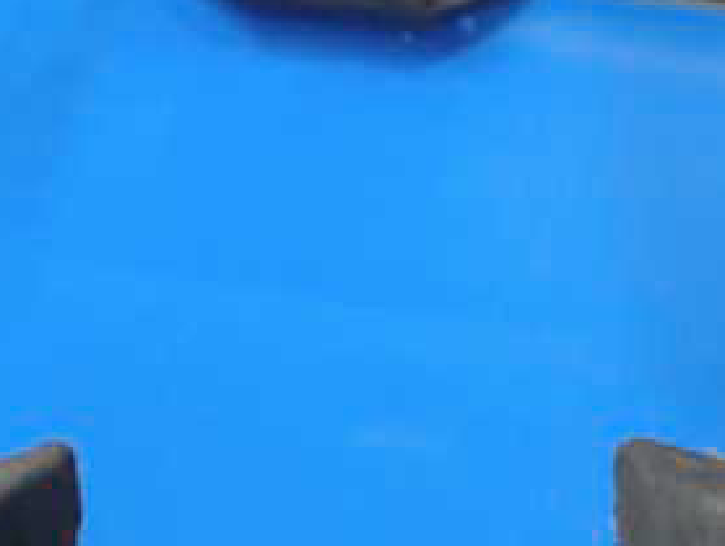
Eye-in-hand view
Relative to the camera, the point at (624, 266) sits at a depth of 622 millimetres.
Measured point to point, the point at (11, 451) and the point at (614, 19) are 371 millimetres apart.
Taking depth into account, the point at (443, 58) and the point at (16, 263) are 224 millimetres apart.
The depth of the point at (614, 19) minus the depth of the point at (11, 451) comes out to 250 millimetres.
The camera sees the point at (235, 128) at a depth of 657 millimetres.
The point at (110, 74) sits 674 millimetres from the camera.
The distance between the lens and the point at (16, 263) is 577 millimetres.
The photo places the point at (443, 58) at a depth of 719 millimetres.
